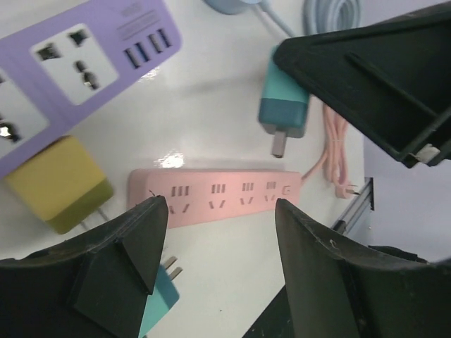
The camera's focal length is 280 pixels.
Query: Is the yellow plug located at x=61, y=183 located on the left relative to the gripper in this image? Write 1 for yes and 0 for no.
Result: 1
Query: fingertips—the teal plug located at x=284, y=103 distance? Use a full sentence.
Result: The gap from the gripper tips to the teal plug located at x=284, y=103 is around 6.4 cm.
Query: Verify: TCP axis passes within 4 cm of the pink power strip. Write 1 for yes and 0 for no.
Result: 0
